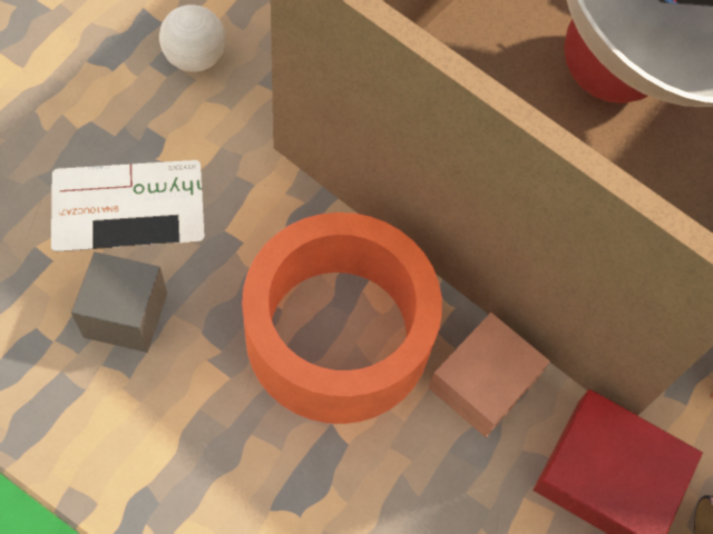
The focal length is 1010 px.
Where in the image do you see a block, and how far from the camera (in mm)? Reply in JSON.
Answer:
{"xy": [488, 374], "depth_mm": 530}

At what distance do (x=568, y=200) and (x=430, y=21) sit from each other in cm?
25.6

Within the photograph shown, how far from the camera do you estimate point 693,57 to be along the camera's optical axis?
56.4 cm

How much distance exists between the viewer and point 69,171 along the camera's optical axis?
23.34 inches

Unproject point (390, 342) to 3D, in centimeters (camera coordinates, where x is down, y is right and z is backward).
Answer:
(4.2, 1.9, -56.1)

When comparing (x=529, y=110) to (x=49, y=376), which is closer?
(x=529, y=110)

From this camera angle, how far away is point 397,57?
1.472 ft

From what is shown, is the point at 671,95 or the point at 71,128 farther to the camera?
the point at 71,128

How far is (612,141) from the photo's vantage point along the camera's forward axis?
24.54 inches

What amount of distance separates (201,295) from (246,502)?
119mm

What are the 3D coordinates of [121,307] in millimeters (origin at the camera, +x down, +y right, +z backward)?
(21, -121, -521)

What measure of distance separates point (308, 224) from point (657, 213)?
19.4 cm

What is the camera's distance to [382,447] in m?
0.54

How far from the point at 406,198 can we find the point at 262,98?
0.14m

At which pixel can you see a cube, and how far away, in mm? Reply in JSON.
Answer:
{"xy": [119, 302], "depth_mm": 522}

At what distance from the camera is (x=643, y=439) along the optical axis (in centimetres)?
52.1

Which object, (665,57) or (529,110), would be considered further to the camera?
(665,57)

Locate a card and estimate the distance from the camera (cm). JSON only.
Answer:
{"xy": [126, 206], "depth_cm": 58.5}

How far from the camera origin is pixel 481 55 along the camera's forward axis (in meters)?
0.65

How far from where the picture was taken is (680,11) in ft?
1.89
